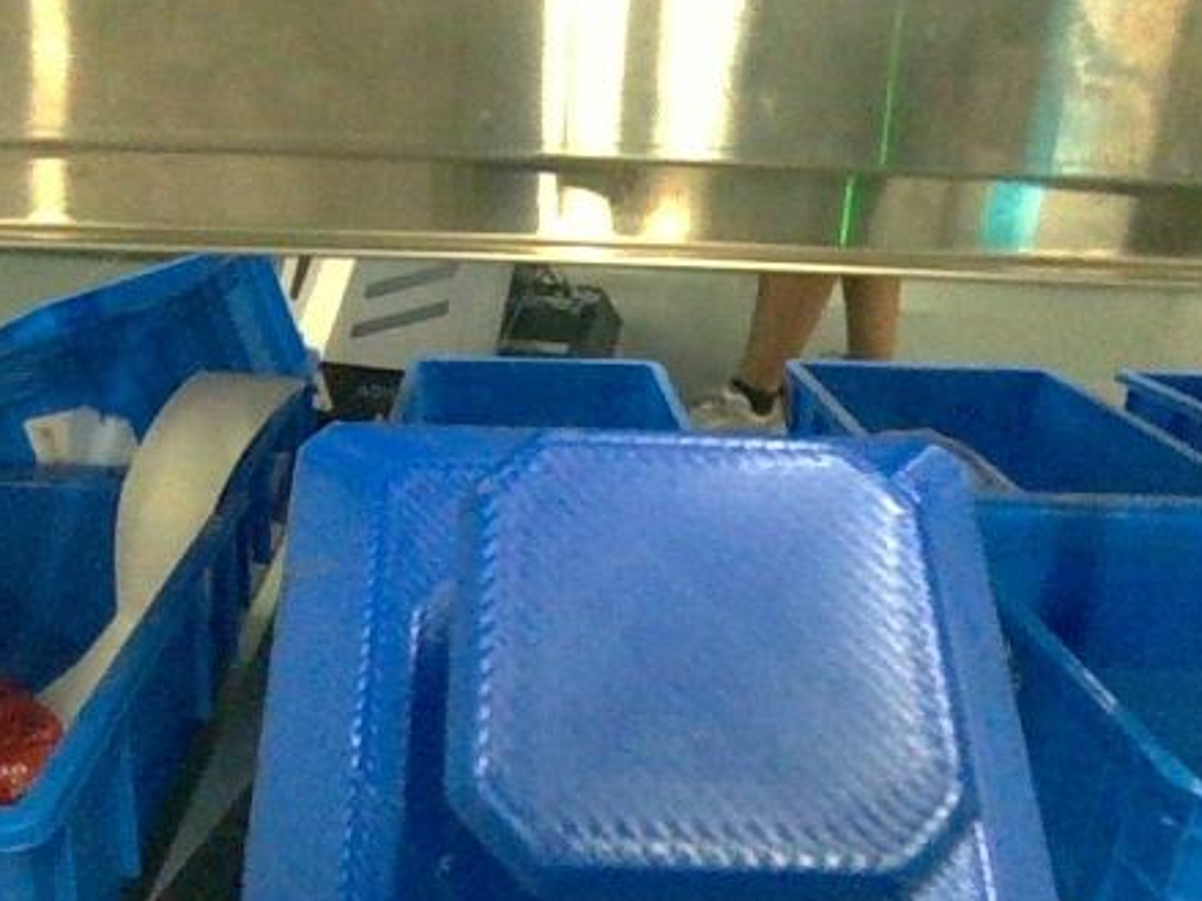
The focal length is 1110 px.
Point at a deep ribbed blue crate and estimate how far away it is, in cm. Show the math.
Pixel: (116, 349)
Endpoints: (64, 298), (104, 415)
Span in the image = √((104 - 64)² + (415 - 298)²) = 124 px
Real span ≈ 11.1 cm
Depth = focal length · real span / span in the image = 1110 · 11.1 / 124 = 99.4 cm
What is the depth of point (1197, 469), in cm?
110.4
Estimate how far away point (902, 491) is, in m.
0.067
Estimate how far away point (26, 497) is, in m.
0.981
